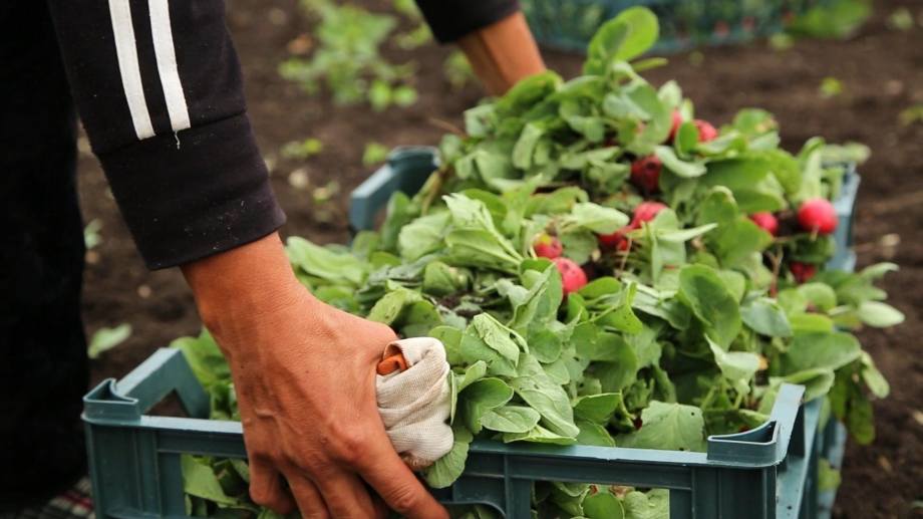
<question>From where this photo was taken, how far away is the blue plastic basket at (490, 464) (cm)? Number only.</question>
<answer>88.4</answer>
